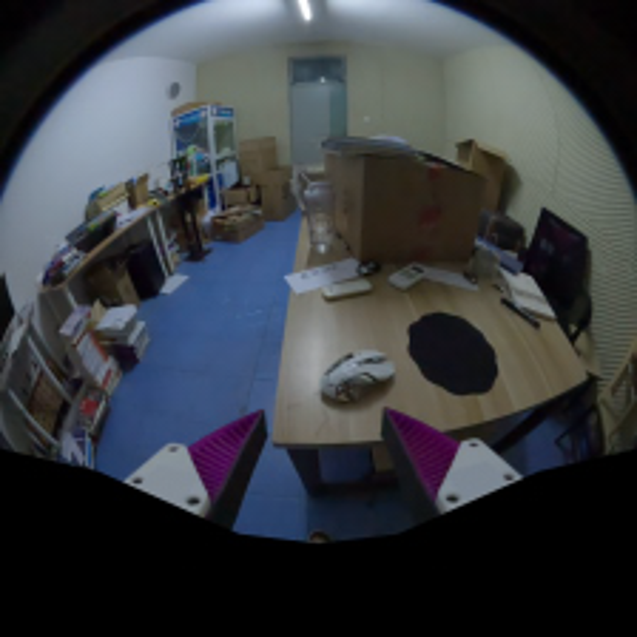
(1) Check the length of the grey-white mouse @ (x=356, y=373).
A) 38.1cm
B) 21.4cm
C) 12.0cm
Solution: C)
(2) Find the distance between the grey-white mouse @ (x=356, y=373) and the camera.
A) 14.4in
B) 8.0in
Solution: A)
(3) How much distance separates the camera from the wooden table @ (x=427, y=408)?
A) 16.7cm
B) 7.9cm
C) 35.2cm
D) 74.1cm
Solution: C)
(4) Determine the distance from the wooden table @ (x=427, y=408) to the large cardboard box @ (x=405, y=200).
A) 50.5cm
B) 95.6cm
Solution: A)
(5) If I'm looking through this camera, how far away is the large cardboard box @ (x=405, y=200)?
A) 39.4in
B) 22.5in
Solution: B)
